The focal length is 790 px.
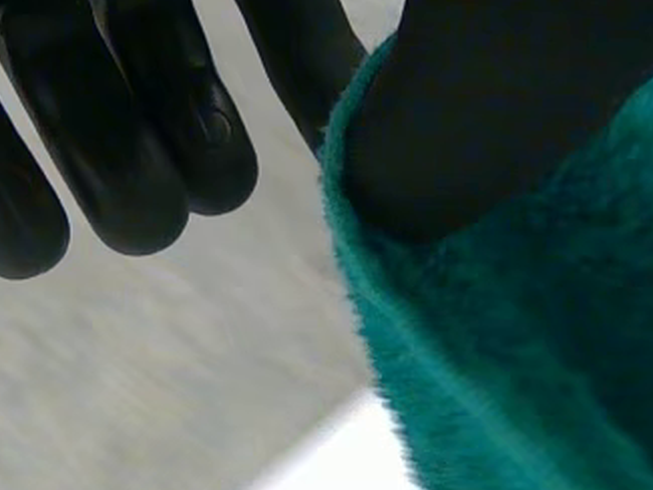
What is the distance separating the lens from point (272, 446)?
65.6 cm

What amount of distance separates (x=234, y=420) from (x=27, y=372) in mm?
172

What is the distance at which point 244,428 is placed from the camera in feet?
2.122

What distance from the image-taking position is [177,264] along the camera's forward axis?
24.71 inches

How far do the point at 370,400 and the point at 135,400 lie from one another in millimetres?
198

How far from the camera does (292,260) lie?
0.666 meters

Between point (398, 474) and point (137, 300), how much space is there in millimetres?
240

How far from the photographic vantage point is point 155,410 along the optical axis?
0.618 metres

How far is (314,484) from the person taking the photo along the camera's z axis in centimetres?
59.5

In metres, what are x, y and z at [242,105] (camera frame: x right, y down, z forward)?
(-0.071, -0.115, 0.651)

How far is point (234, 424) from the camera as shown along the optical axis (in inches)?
25.32

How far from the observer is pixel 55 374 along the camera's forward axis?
1.927ft

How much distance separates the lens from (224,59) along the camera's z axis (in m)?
0.646

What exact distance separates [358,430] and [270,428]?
7.5 cm

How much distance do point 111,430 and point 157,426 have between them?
37mm

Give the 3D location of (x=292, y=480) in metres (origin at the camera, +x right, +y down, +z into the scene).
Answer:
(-0.028, 0.188, 0.624)

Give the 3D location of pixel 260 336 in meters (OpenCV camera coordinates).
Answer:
(-0.056, 0.076, 0.654)
